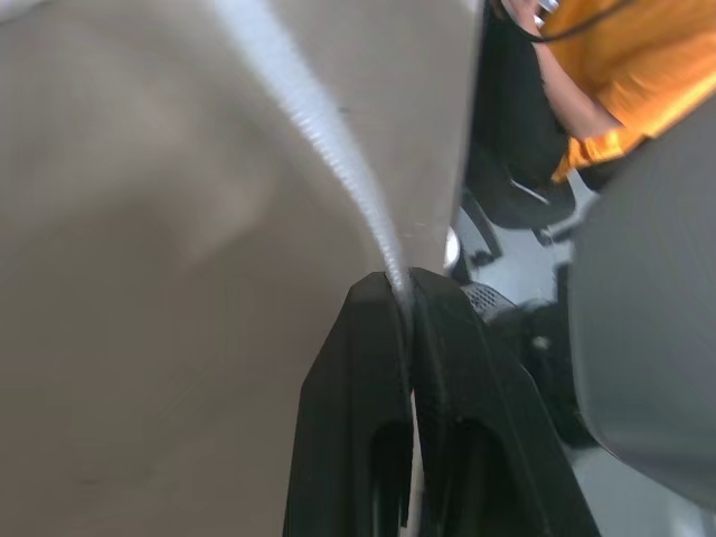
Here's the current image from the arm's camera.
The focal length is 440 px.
Between the surface at (x=247, y=228) and the surface at (x=678, y=455), the one lying at greater depth is the surface at (x=678, y=455).
The distance between the lens and the surface at (x=274, y=186) is 11.3 cm.
The actual distance between the surface at (x=678, y=455) and the surface at (x=270, y=184) is close to 17.6 cm.
The distance between the lens and the surface at (x=469, y=354) is 6.6 cm.
The range from the camera to the surface at (x=184, y=191) is 10.8 cm.
The camera sees the surface at (x=270, y=184) at a depth of 11.3 cm.
The camera depth at the surface at (x=422, y=302) is 7.6 cm.
